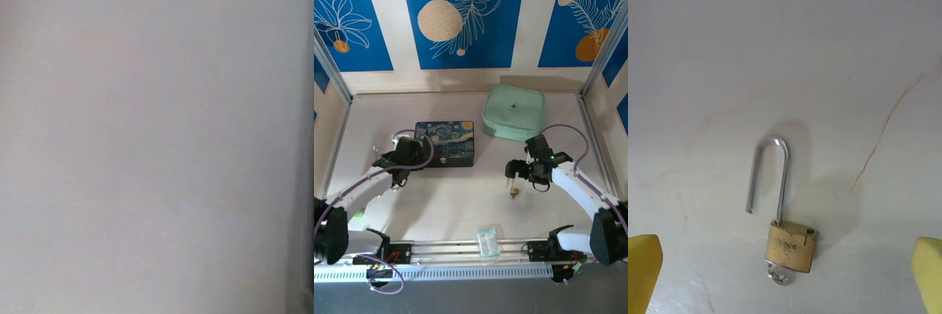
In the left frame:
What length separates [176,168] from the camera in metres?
0.209

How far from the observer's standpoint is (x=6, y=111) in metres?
0.232

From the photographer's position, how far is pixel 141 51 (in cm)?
23.1

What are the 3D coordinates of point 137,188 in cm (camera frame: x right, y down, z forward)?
(-0.8, 1.3, 20.9)

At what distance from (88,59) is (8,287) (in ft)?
0.354

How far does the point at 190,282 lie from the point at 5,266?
0.078 m

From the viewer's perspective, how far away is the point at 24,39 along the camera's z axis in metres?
0.244

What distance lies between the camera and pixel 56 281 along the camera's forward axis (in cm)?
20.1

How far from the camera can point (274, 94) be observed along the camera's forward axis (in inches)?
8.40

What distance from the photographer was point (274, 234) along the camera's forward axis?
194mm

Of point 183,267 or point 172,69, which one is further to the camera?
point 172,69

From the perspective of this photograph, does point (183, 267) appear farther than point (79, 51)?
No

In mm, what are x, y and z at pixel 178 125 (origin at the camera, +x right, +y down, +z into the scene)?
(9, -13, 216)

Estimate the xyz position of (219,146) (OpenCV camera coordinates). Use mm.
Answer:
(26, -4, 209)

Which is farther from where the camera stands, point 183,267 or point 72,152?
point 72,152

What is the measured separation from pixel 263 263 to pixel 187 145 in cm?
5.8

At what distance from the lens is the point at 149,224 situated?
20.3 centimetres

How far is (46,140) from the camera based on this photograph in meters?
0.224

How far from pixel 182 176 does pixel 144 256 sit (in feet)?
0.120

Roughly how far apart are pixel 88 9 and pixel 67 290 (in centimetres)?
13.2

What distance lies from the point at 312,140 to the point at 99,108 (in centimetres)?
9.2
